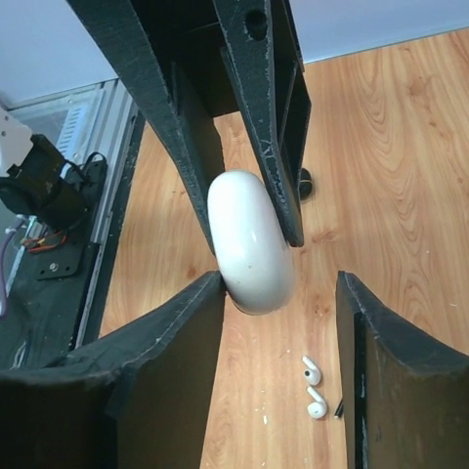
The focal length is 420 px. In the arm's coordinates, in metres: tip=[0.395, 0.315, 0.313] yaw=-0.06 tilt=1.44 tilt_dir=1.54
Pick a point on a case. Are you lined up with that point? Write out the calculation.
Case: at (249, 239)
Going straight down, the gripper lands at: (276, 282)
Offset right in the picture ≈ -0.004 m
Offset up in the picture ≈ 0.007 m
Picture right, in the arm's axes = (cos(yaw), sin(yaw)) = (cos(-0.06), sin(-0.06)) = (0.998, -0.060)
Picture up, in the arm's axes = (-sin(yaw), cos(yaw)) = (0.060, 0.998)
Move = offset right * picture right + offset up * picture up = -0.004 * (0.998, -0.060) + 0.007 * (0.060, 0.998) = (-0.004, 0.007) m
Goal = tip + move = (0.395, 0.315) + (-0.004, 0.007) = (0.391, 0.322) m
Length of the move = sqrt((-0.004)^2 + 0.007^2) = 0.008 m
Lined up (within 0.02 m)? 0.008 < 0.02, so yes
